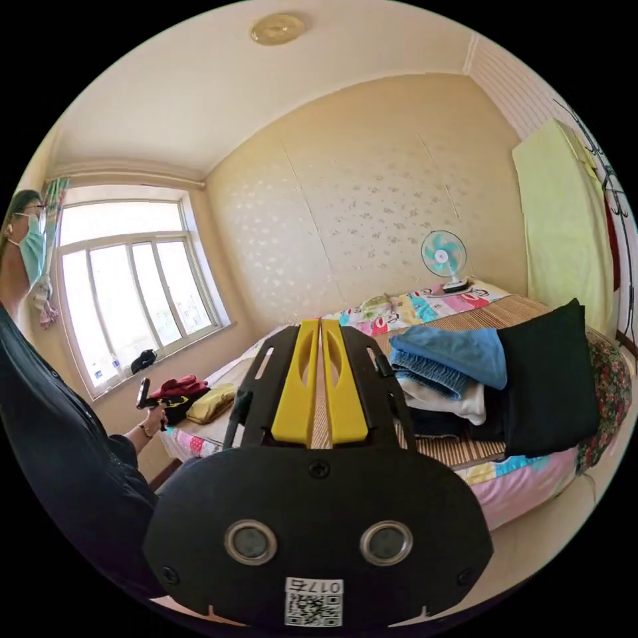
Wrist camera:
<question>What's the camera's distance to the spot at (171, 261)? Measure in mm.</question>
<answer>Approximately 1846 millimeters.</answer>
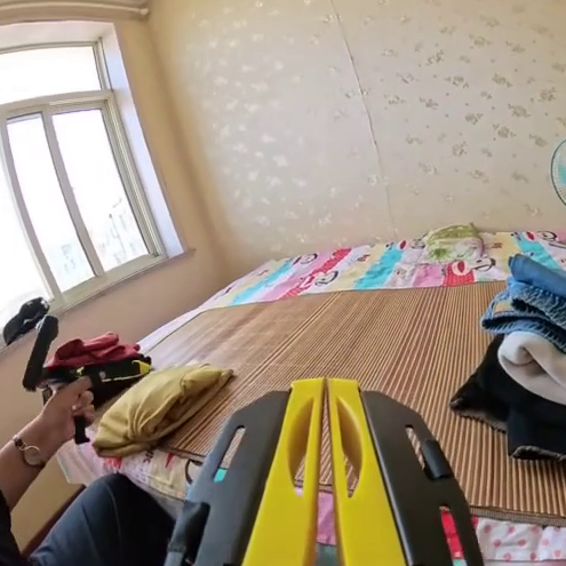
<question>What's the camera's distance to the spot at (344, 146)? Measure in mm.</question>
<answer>Approximately 1842 millimeters.</answer>
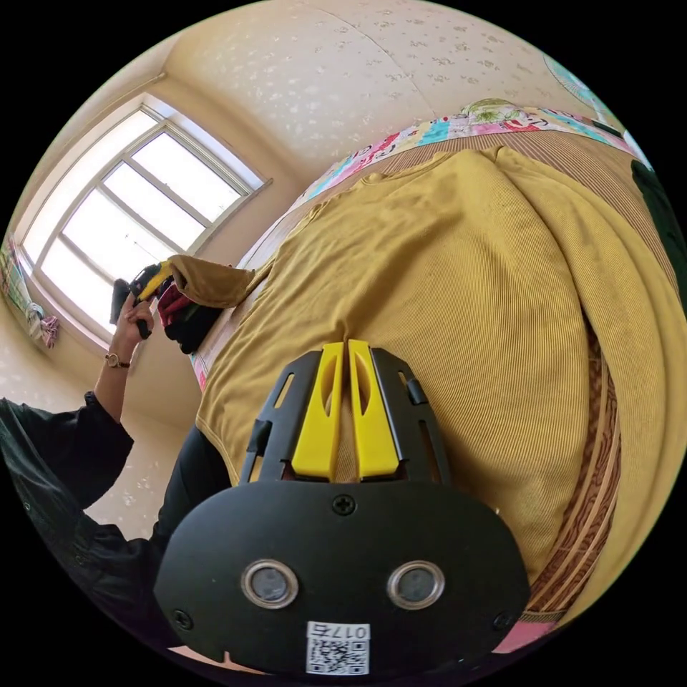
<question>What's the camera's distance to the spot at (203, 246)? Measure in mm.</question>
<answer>Approximately 1200 millimeters.</answer>
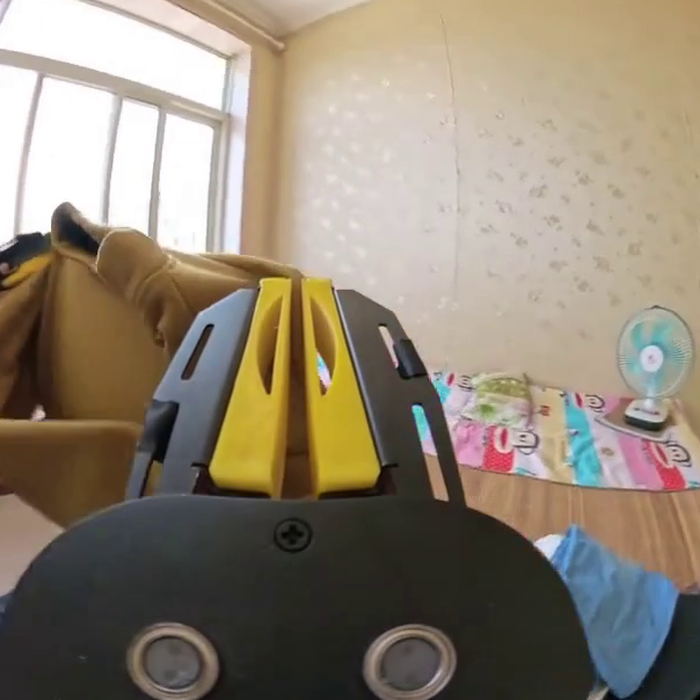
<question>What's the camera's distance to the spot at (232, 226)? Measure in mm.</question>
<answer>Approximately 2106 millimeters.</answer>
